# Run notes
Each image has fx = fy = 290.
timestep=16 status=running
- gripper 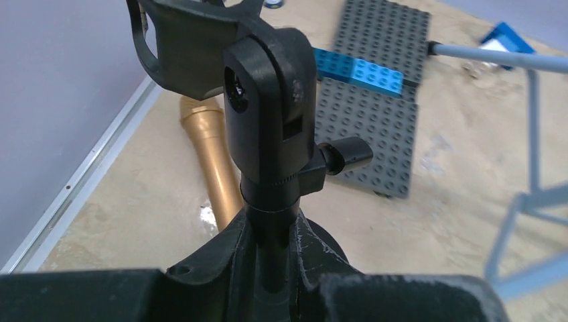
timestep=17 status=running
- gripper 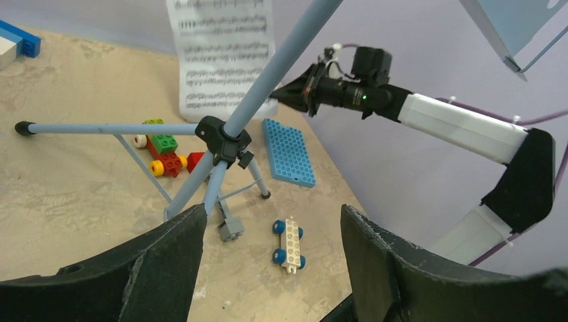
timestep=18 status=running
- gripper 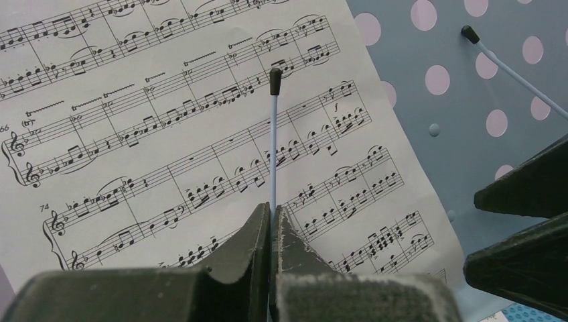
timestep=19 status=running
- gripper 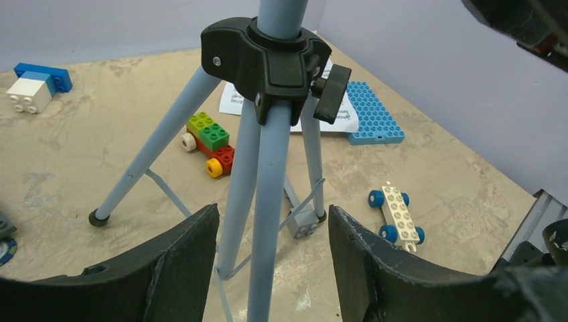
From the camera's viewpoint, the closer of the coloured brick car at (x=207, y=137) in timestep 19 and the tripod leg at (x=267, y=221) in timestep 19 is the tripod leg.
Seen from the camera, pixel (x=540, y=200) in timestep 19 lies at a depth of 23.3 in.
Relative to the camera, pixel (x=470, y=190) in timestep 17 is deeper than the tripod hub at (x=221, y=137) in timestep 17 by 15.0 in.
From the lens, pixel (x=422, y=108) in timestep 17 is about 18.7 in away.
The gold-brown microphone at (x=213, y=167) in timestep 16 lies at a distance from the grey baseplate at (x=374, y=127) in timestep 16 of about 7.6 in.
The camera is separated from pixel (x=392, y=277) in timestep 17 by 3.1 in.
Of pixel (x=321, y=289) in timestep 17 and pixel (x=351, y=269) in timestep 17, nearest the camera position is pixel (x=351, y=269) in timestep 17.
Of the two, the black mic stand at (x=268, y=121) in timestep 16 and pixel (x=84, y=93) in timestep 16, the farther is pixel (x=84, y=93) in timestep 16.
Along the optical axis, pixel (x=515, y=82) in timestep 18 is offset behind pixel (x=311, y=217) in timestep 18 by 1.7 in.
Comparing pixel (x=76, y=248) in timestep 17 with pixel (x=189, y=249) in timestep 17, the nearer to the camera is pixel (x=189, y=249) in timestep 17.
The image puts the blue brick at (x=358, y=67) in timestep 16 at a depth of 14.3 in.
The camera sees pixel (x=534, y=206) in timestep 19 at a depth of 22.6 in.
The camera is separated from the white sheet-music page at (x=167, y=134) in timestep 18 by 6.2 in.
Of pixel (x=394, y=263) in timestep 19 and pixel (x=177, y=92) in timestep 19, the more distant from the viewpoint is pixel (x=177, y=92) in timestep 19.
